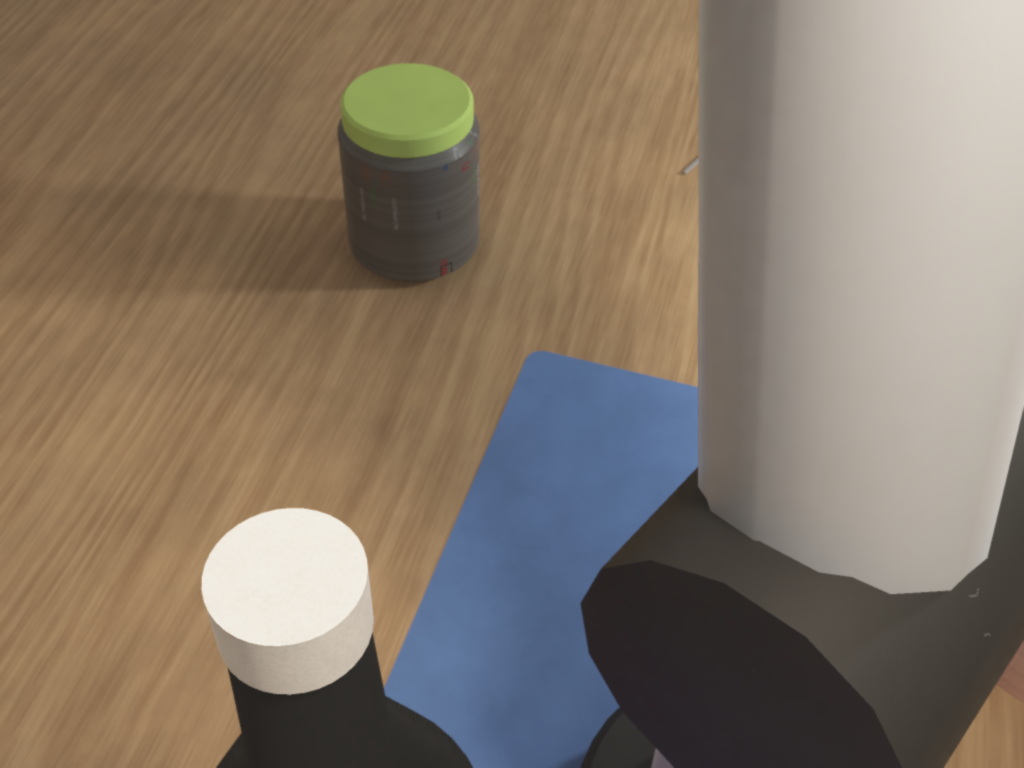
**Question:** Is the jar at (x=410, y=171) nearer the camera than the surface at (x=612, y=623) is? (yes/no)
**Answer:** No.

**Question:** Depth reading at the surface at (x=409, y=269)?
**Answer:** The distance from the camera to the surface at (x=409, y=269) is 709 mm.

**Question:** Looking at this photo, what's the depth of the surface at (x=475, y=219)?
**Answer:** The distance from the camera to the surface at (x=475, y=219) is 716 mm.

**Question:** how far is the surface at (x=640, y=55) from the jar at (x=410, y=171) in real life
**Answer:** Taking depth into account, the jar at (x=410, y=171) and the surface at (x=640, y=55) are 310 mm apart.

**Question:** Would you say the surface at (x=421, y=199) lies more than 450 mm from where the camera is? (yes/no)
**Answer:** Yes.

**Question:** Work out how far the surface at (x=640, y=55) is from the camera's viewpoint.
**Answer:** The photo places the surface at (x=640, y=55) at a depth of 897 mm.

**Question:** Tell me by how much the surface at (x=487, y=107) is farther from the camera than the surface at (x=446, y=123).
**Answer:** The front-to-back separation from the surface at (x=446, y=123) back to the surface at (x=487, y=107) is 194 mm.

